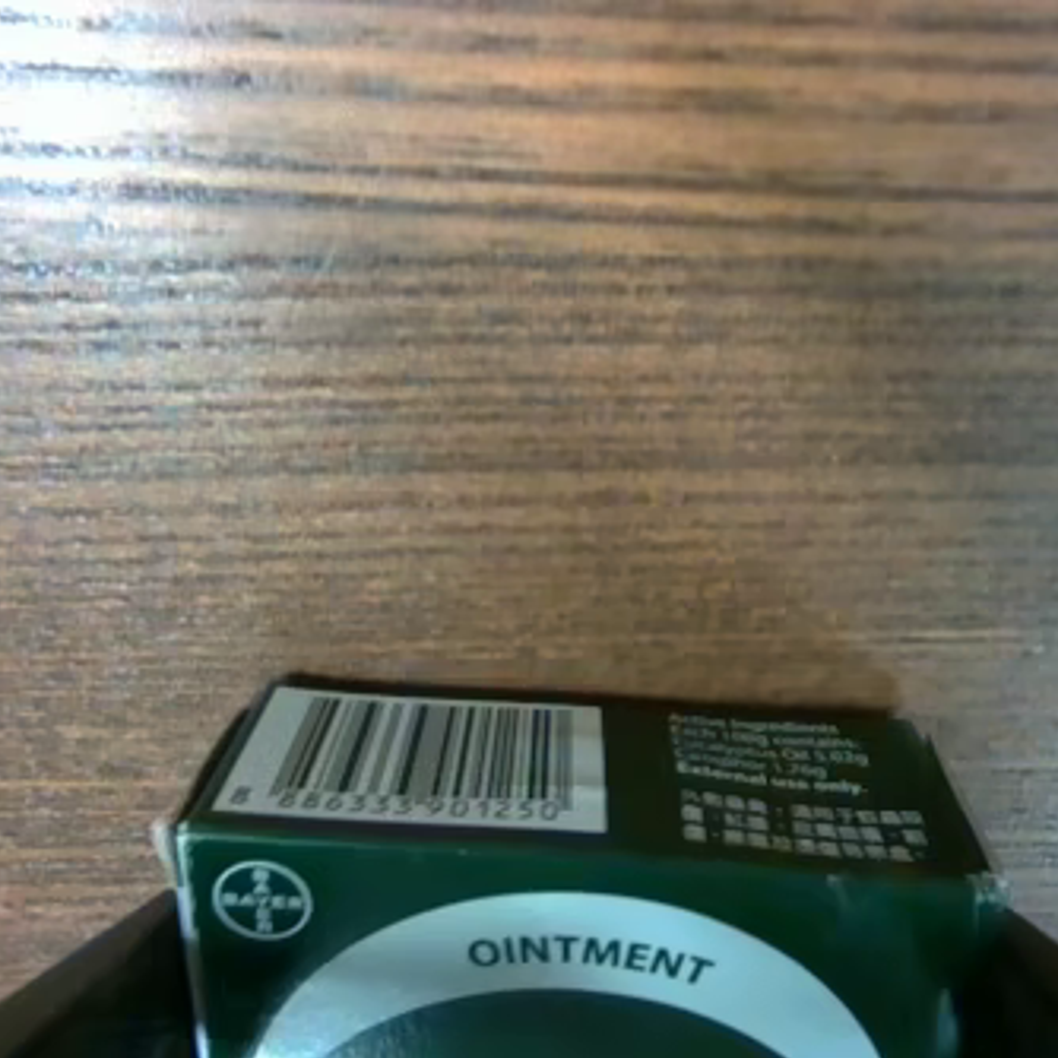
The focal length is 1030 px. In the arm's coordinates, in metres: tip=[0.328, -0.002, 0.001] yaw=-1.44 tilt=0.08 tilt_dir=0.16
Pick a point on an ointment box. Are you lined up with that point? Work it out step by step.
Ointment box: pixel (578, 955)
Going straight down, the gripper lands at: (575, 936)
Error right in the picture ≈ 0.001 m
Error up in the picture ≈ 0.012 m
Picture right, in the arm's axes = (cos(yaw), sin(yaw)) = (cos(-1.44), sin(-1.44)) = (0.130, -0.991)
Picture up, in the arm's axes = (-sin(yaw), cos(yaw)) = (0.991, 0.130)
Move = error right × picture right + error up × picture up = 0.001 × (0.130, -0.991) + 0.012 × (0.991, 0.130) = (0.012, 0.001) m
New position = tip + move = (0.328, -0.002) + (0.012, 0.001) = (0.340, -0.001) m
Length of the move = √(0.012² + 0.001²) = 0.012 m
Lined up (within 0.02 m)? 0.012 < 0.02, so yes
